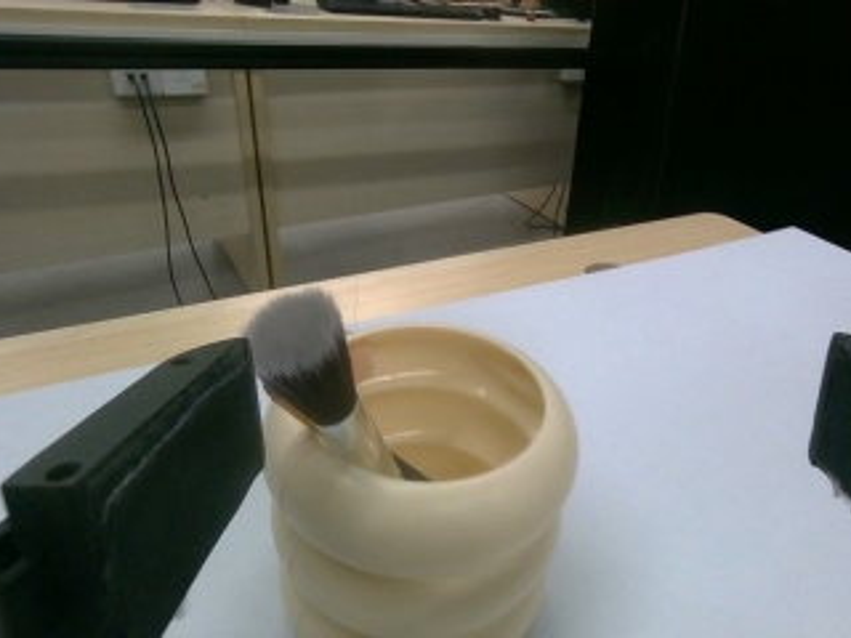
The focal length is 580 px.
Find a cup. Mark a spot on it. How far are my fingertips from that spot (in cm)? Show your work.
Where the fingertips would meet: pixel (528, 357), depth ≈ 11.4 cm
Cup: pixel (413, 556), depth ≈ 15.7 cm
Forward = object depth - fingertip depth = 15.7 - 11.4 = 4.3 cm
Right of the fingertips ≈ -2.8 cm
Down from the fingertips ≈ 5.7 cm
Total distance = √(forward² + right² + down²) = √(4.3² + (-2.8)² + 5.7²) = 7.7 cm
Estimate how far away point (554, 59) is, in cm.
121.1
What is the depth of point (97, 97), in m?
1.10
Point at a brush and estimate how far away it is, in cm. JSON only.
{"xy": [296, 330], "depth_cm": 12.5}
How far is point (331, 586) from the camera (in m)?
0.17
